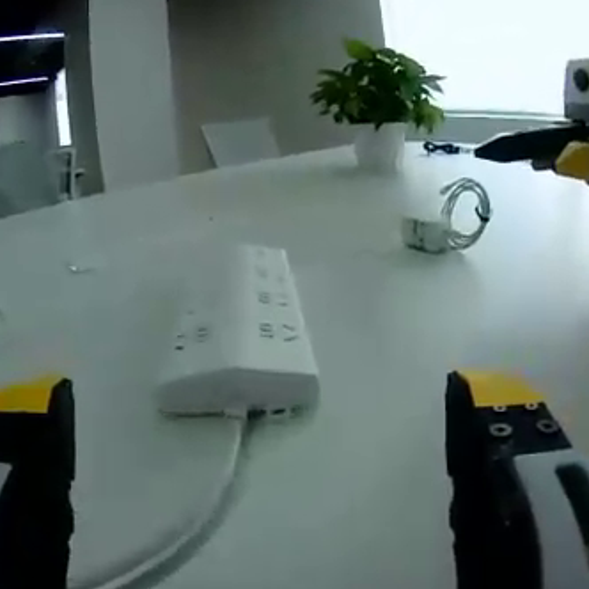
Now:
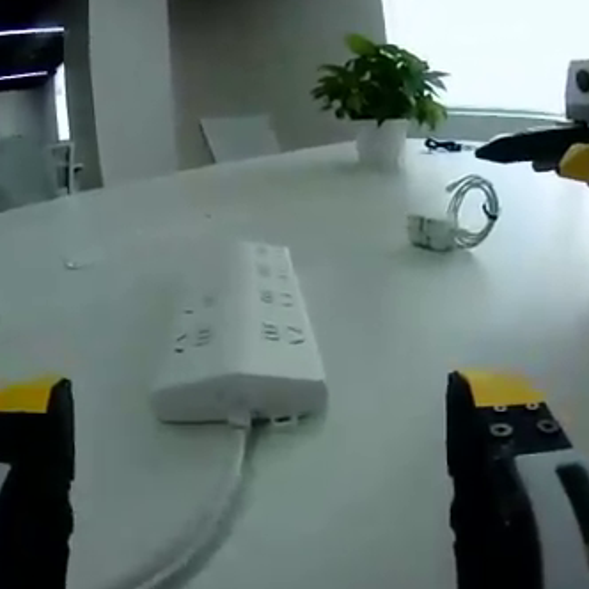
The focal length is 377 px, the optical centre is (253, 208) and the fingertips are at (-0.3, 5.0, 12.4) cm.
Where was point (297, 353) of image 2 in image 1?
[291, 349]
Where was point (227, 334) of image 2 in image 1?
[226, 332]
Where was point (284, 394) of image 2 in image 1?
[279, 388]
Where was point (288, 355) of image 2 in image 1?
[282, 351]
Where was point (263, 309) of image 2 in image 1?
[260, 309]
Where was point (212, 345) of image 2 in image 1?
[210, 342]
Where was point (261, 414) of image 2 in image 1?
[257, 407]
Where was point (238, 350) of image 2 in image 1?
[236, 347]
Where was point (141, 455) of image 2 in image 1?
[141, 446]
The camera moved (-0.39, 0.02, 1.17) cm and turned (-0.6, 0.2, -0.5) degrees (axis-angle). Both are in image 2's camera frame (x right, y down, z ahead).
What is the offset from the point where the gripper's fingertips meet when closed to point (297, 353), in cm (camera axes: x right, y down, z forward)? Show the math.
Match in image 1: (291, 349)
Lens distortion: small
Corrected for the turn = (291, 349) rotated by (0.6, -0.2, 0.5) degrees = (288, 345)
Parallax in x = 288 - 297 = -9 px, too small to triangulate
Depth by eye ≈ 20.2 cm
Right of the camera ≈ 2.5 cm
Down from the camera ≈ 8.2 cm
From the fingertips = (right, down, depth) - fingertips = (2.5, 8.2, 20.2) - (-0.3, 5.0, 12.4) = (2.8, 3.2, 7.8) cm
Between the fingers? no
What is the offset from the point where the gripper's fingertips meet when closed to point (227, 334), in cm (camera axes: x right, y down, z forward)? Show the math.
Match in image 1: (226, 332)
Lens distortion: small
Corrected for the turn = (226, 332) rotated by (0.6, -0.2, 0.5) degrees = (224, 327)
Parallax in y = 327 - 334 = -7 px, too small to triangulate
Depth by eye ≈ 21.2 cm
Right of the camera ≈ -1.5 cm
Down from the camera ≈ 7.4 cm
From the fingertips = (right, down, depth) - fingertips = (-1.5, 7.4, 21.2) - (-0.3, 5.0, 12.4) = (-1.2, 2.4, 8.8) cm
Between the fingers? no
